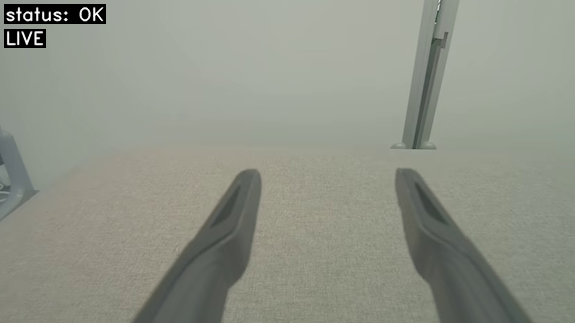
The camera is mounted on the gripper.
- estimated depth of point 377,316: 0.23 m
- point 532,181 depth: 0.38 m
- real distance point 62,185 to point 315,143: 0.52 m
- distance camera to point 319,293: 0.24 m
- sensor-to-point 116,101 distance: 0.81 m
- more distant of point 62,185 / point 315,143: point 315,143
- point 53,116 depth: 0.85 m
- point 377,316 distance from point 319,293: 0.04 m
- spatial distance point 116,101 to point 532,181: 0.83 m
